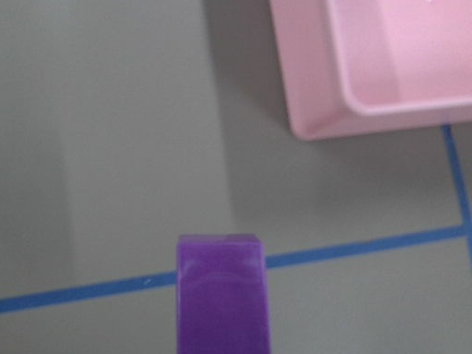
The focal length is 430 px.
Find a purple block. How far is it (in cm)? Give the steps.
Location: (224, 340)
Endpoints: (178, 318), (267, 318)
Apparent span = 267 − 178 = 89 px
Actual span ≈ 2.9 cm
Depth = focal length × actual span / apparent span = 430 × 2.9 / 89 = 14.0 cm
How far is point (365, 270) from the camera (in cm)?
34.3
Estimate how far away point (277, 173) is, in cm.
34.5
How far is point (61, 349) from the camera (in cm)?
30.4
